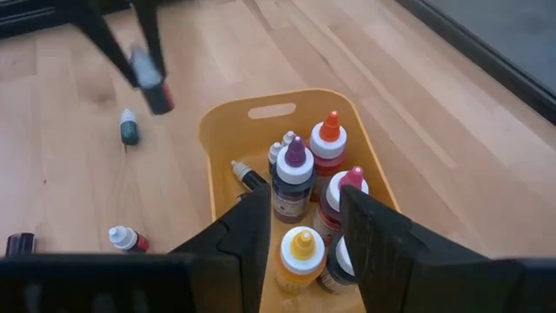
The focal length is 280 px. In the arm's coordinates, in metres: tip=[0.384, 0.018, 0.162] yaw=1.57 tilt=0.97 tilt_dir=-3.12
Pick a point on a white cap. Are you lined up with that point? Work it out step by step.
White cap: at (300, 266)
Going straight down, the gripper lands at: (299, 259)
Error right in the picture ≈ 0.000 m
Error up in the picture ≈ -0.003 m
Picture right, in the arm's axes = (cos(yaw), sin(yaw)) = (cos(1.57), sin(1.57)) = (0.001, 1.000)
Picture up, in the arm's axes = (-sin(yaw), cos(yaw)) = (-1.000, 0.001)
Move = error right × picture right + error up × picture up = 0.000 × (0.001, 1.000) + (-0.003) × (-1.000, 0.001) = (0.003, 0.000) m
Goal = tip + move = (0.384, 0.018) + (0.003, 0.000) = (0.387, 0.018) m
Distance to move = √(0.003² + 0.000²) = 0.003 m
Lined up (within 0.02 m)? 0.003 < 0.02, so yes
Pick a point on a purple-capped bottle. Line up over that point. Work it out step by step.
Purple-capped bottle: at (294, 174)
Going straight down, the gripper lands at: (299, 259)
Error right in the picture ≈ -0.002 m
Error up in the picture ≈ 0.057 m
Picture right, in the arm's axes = (cos(yaw), sin(yaw)) = (cos(1.57), sin(1.57)) = (0.001, 1.000)
Picture up, in the arm's axes = (-sin(yaw), cos(yaw)) = (-1.000, 0.001)
Move = error right × picture right + error up × picture up = -0.002 × (0.001, 1.000) + 0.057 × (-1.000, 0.001) = (-0.057, -0.002) m
Goal = tip + move = (0.384, 0.018) + (-0.057, -0.002) = (0.327, 0.016) m
Distance to move = √((-0.057)² + (-0.002)²) = 0.057 m
Lined up before moving (within 0.02 m)? 0.057 ≥ 0.02, so no
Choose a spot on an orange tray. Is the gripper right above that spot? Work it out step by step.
Orange tray: at (248, 123)
Going straight down, the gripper lands at: (299, 259)
Error right in the picture ≈ -0.044 m
Error up in the picture ≈ 0.140 m
Picture right, in the arm's axes = (cos(yaw), sin(yaw)) = (cos(1.57), sin(1.57)) = (0.001, 1.000)
Picture up, in the arm's axes = (-sin(yaw), cos(yaw)) = (-1.000, 0.001)
Move = error right × picture right + error up × picture up = -0.044 × (0.001, 1.000) + 0.140 × (-1.000, 0.001) = (-0.140, -0.044) m
Goal = tip + move = (0.384, 0.018) + (-0.140, -0.044) = (0.244, -0.026) m
Distance to move = √((-0.140)² + (-0.044)²) = 0.147 m
Lined up (within 0.02 m)? 0.147 ≥ 0.02, so no
